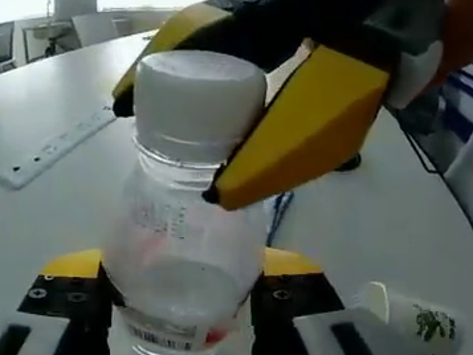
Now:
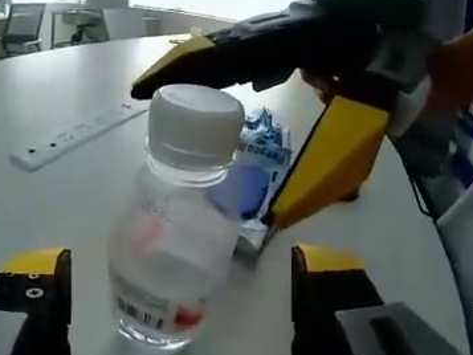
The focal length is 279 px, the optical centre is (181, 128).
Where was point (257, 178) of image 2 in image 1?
hidden
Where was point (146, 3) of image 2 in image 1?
[114, 5]
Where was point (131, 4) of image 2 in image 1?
[100, 8]
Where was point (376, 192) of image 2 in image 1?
[378, 157]
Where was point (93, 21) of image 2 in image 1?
[64, 32]
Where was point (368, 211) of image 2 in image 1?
[372, 177]
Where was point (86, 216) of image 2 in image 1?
[81, 229]
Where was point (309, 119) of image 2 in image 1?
hidden
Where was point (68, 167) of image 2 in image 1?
[55, 180]
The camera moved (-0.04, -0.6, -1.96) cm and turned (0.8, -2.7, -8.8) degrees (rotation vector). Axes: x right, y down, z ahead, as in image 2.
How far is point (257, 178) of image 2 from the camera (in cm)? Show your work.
In image 1: hidden, so can't triangulate
Estimated depth ~ 36.2 cm
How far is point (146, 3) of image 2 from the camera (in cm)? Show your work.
In image 1: (114, 5)
Lens distortion: too large to triangulate
Estimated depth ~ 278.1 cm
